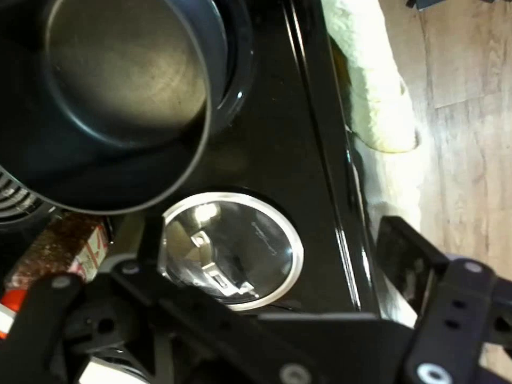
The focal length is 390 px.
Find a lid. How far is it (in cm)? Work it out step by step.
Position in the image: (238, 248)
Endpoints: (164, 215), (298, 279)
Size in pixels = sqrt((298 - 164)^2 + (279 - 215)^2) = 148 px
Real size: about 17.4 cm
Depth = focal length * real size / size in pixels = 390 * 17.4 / 148 = 45.9 cm
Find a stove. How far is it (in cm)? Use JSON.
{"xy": [273, 149], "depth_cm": 38.4}
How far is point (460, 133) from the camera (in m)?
1.265
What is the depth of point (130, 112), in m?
0.371
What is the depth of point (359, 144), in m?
0.461
